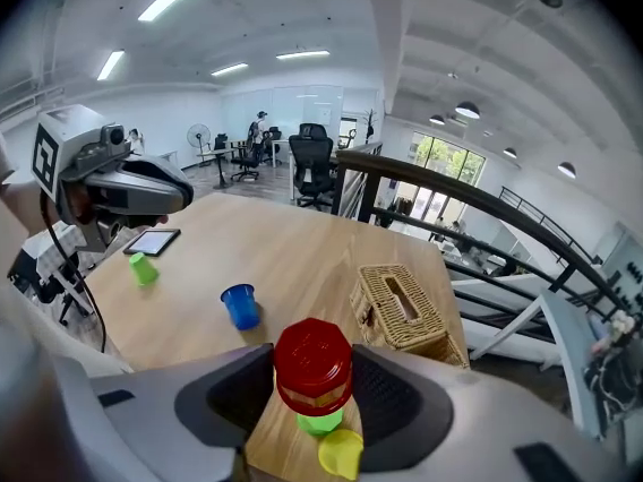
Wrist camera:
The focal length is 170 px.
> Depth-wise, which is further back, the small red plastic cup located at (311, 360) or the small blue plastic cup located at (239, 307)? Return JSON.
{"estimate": "small blue plastic cup"}
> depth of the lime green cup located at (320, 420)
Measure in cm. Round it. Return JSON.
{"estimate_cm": 17}
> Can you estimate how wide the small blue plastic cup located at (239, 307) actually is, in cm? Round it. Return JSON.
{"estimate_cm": 6}
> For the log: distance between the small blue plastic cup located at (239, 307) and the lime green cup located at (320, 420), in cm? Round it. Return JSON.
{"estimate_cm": 24}
